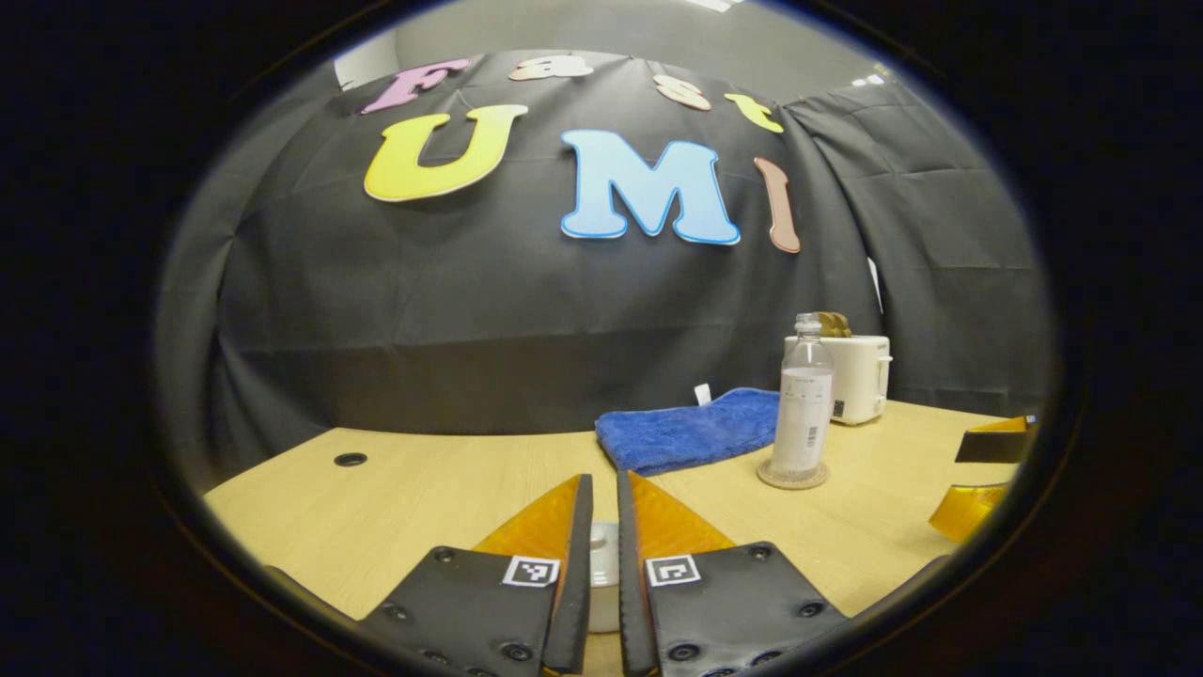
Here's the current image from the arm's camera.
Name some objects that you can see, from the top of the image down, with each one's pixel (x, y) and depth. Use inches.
colorful letter cutout: [685, 170], 21.2 in
colorful letter cutout: [395, 174], 16.2 in
colorful letter cutout: [783, 234], 23.1 in
clear glass bottle: [806, 403], 9.4 in
blue towel: [741, 420], 17.0 in
round cork coaster: [816, 478], 9.5 in

